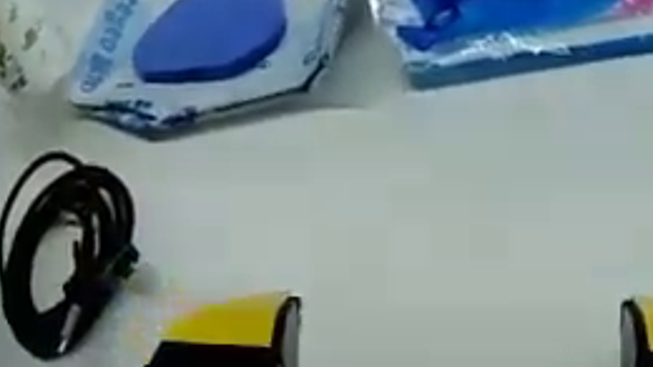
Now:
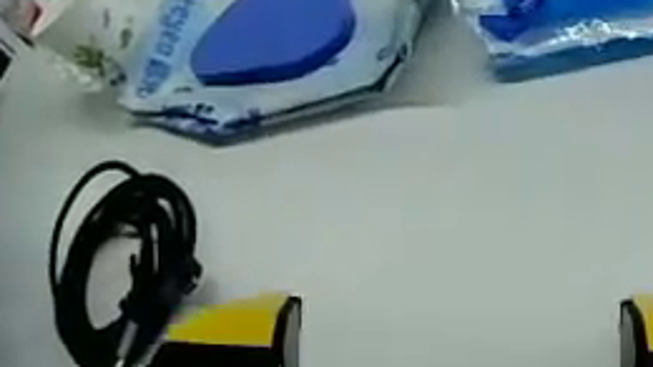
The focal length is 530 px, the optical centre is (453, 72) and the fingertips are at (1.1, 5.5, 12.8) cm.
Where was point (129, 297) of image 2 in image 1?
[71, 282]
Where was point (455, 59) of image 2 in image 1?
[374, 66]
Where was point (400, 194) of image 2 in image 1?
[320, 190]
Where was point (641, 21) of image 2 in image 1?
[548, 36]
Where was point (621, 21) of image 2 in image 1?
[529, 36]
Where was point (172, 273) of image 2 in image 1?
[111, 259]
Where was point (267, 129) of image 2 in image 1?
[201, 126]
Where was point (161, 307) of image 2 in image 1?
[102, 291]
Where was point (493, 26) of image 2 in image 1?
[410, 37]
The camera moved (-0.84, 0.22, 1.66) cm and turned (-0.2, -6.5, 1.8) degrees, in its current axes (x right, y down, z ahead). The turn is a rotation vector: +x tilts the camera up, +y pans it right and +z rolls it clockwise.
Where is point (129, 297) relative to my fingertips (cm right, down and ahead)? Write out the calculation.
Same point in image 1: (71, 282)
Lens distortion: too large to triangulate
Depth by eye: about 17.8 cm
Right of the camera: about -13.7 cm
Down from the camera: about 9.5 cm
From the fingertips = (right, down, depth) - fingertips = (-13.7, 9.5, 17.8) - (1.1, 5.5, 12.8) = (-14.8, 4.0, 5.0) cm
Between the fingers? no
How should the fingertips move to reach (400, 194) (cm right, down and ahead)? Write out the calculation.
Same point in image 1: (320, 190)
Lens distortion: too large to triangulate
Depth by eye: about 18.8 cm
Right of the camera: about -1.9 cm
Down from the camera: about 4.5 cm
From the fingertips = (right, down, depth) - fingertips = (-1.9, 4.5, 18.8) - (1.1, 5.5, 12.8) = (-3.0, -1.0, 6.0) cm
Between the fingers? no
